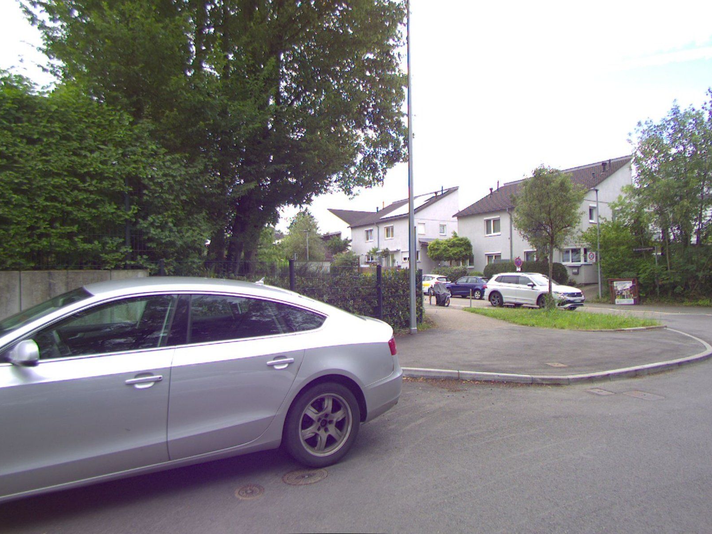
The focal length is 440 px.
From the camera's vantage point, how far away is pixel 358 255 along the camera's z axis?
5150 cm

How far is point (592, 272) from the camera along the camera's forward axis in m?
30.7

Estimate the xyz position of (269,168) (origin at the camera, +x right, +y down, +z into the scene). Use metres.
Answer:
(-1.62, -1.78, 8.18)

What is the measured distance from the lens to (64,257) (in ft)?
20.2

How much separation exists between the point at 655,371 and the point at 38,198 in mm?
9114

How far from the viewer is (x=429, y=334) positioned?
979 centimetres

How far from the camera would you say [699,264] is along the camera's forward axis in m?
24.0

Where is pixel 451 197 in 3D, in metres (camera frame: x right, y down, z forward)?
(10.10, -7.17, 47.37)

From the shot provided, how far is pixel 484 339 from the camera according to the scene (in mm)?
9196

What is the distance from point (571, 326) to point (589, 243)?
17.8 m

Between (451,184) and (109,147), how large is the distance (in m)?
44.9

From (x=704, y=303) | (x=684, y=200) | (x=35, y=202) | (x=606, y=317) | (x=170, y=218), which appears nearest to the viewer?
(x=35, y=202)

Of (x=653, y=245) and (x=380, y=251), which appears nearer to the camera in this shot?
(x=653, y=245)

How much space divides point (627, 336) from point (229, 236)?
29.5 ft

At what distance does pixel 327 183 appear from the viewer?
9.55m

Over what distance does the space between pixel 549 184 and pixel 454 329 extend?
8.42 m

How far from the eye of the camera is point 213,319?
4.45m

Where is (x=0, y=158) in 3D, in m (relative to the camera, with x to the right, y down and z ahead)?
(-4.44, -1.30, 5.33)

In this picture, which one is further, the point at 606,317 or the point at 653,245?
the point at 653,245

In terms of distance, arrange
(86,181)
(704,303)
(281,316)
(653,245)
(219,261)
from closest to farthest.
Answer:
1. (281,316)
2. (86,181)
3. (219,261)
4. (704,303)
5. (653,245)

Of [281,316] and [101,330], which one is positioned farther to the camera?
[101,330]

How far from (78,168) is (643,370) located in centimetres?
882

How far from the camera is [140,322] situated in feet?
13.2
